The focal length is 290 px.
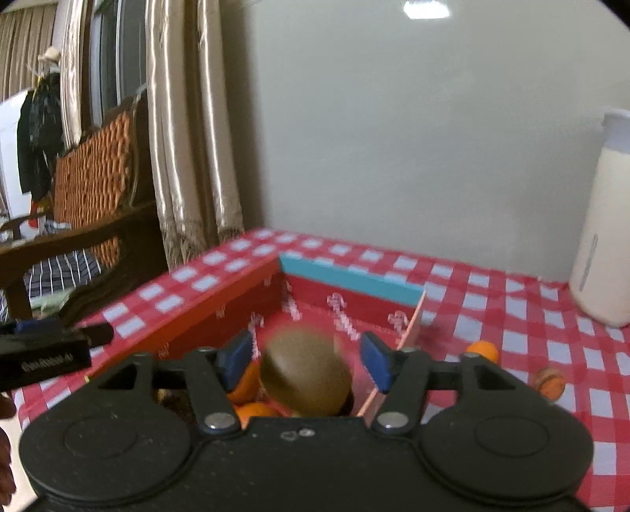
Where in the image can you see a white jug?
(603, 236)

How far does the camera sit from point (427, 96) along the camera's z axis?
1.213ft

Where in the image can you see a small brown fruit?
(549,384)

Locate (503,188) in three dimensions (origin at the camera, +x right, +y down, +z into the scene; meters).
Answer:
(0.299, -0.118, 0.358)

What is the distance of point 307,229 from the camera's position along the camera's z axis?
1.984 feet

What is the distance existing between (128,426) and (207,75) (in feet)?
2.044

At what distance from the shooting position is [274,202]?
2.060 feet

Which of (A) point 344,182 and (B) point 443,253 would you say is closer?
(B) point 443,253

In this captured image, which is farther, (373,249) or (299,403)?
(373,249)

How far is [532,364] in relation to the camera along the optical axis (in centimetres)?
20.6

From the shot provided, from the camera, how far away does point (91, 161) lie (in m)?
0.865

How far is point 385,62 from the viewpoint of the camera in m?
0.378

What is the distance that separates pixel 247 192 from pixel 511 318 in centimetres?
59.0

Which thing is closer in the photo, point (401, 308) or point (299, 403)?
point (299, 403)

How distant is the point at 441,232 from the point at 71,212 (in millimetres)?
1510

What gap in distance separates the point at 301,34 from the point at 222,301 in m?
0.505

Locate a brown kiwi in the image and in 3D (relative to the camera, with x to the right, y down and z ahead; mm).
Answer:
(305, 380), at (0, 48, 117)

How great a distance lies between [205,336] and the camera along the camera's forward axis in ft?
0.818

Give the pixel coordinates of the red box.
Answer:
[221,291]

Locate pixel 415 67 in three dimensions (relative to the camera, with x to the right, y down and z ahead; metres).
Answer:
(0.170, -0.312, 0.356)

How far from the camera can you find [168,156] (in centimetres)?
52.2
